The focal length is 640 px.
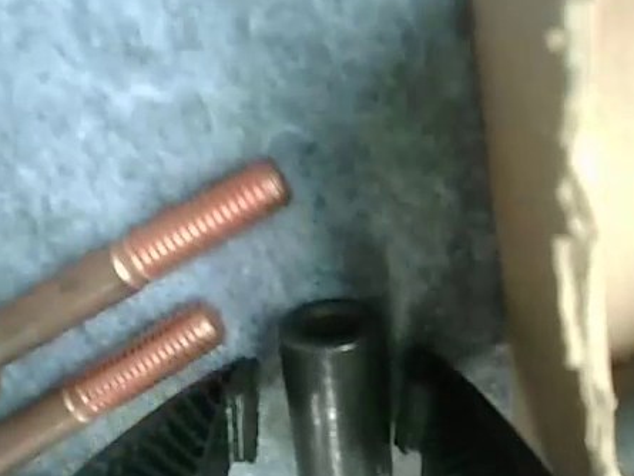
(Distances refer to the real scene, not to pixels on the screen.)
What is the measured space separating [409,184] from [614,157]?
0.103 ft

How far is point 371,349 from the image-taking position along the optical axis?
4.02 inches

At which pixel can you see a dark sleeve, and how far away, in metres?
(336, 429), 0.104 metres

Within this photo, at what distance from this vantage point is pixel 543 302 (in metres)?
0.073

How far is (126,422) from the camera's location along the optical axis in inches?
4.96

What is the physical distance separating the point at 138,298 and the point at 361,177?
1.78 inches

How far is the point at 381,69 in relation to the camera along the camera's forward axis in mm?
99

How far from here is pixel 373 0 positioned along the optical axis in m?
0.095

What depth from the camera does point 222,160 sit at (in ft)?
0.342

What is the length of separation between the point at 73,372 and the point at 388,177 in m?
0.069

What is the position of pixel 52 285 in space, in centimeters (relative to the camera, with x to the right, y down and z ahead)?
(-4.4, 0.8, 10.7)

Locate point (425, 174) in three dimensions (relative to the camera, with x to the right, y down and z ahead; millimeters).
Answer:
(18, -10, 105)

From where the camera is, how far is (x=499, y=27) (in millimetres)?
77

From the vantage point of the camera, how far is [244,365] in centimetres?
11.3

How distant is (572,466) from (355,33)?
66 millimetres
